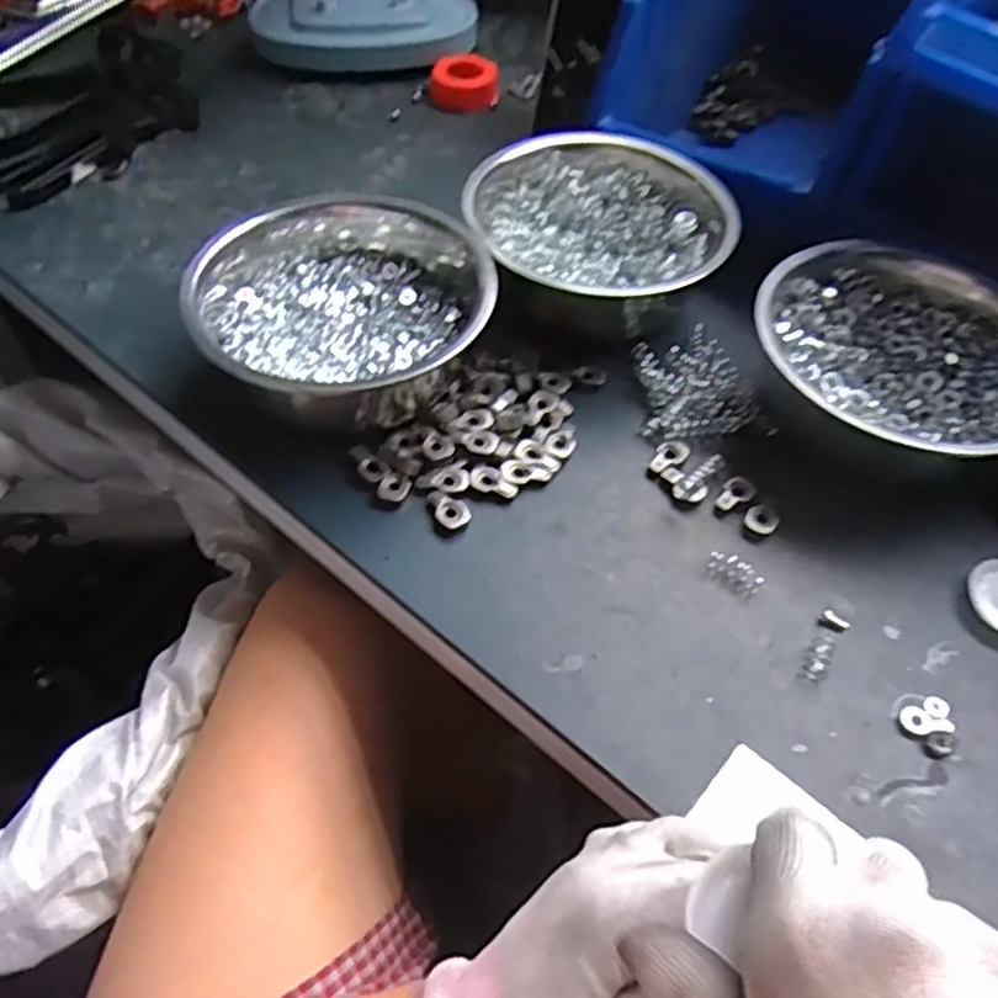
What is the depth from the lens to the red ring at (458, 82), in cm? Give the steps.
Edges: (428, 82), (498, 82)
Actual size across the line of sight ≈ 6.4 cm
Size in pixels = 498 − 428 = 70 px
Focal length ≈ 800 px
Depth = focal length × actual size ÷ size in pixels = 800 × 6.4 ÷ 70 = 73.1 cm
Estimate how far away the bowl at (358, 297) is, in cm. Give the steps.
Edges: (178, 303), (497, 303)
Actual size across the line of sight ≈ 20.1 cm
Size in pixels = 497 − 178 = 319 px
Depth = focal length × actual size ÷ size in pixels = 800 × 20.1 ÷ 319 = 50.4 cm
